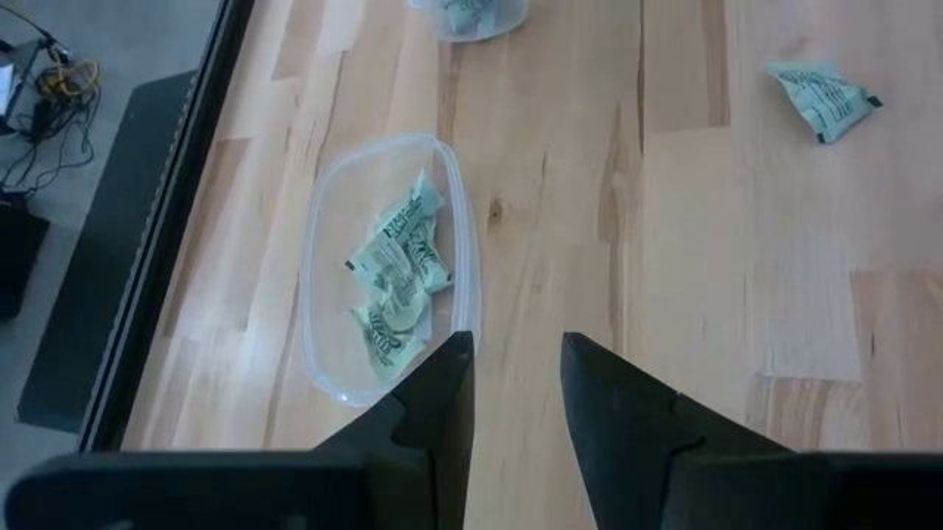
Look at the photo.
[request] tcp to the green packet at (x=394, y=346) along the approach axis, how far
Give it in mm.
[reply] 140 millimetres
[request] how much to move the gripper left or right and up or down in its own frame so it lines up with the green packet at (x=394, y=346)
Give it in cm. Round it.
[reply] left: 6 centimetres, down: 8 centimetres
